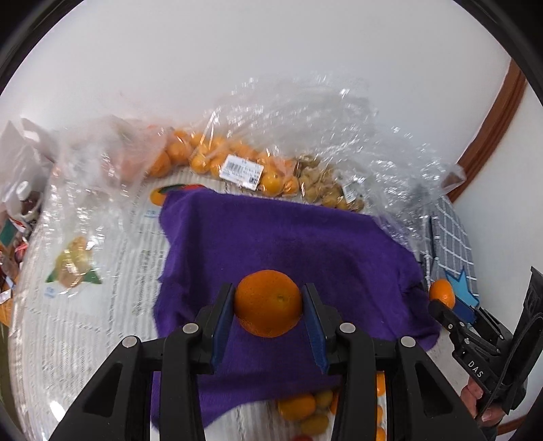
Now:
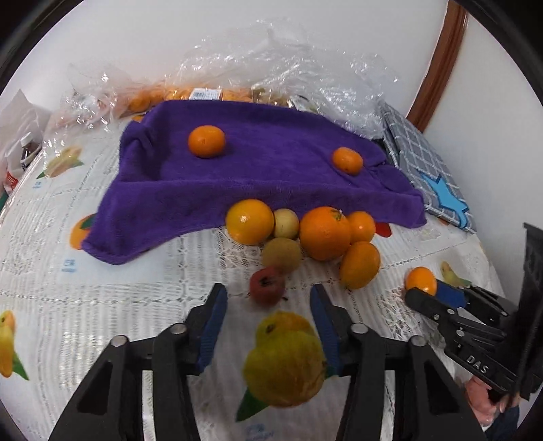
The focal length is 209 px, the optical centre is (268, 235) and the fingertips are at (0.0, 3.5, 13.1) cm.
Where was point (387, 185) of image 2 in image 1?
[414, 311]
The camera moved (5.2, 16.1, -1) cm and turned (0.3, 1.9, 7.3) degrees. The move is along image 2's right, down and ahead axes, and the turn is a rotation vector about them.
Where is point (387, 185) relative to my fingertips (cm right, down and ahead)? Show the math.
Same point in image 1: (414, 311)
Lens distortion: too large to triangulate
Depth ≈ 26.3 cm
Right of the camera ≈ 17.4 cm
Down from the camera ≈ -7.3 cm
Offset = (right, down, depth) − fingertips = (17.4, -7.3, 26.3) − (0.0, 3.5, 13.1) = (17.4, -10.8, 13.2) cm
Between the fingers? no
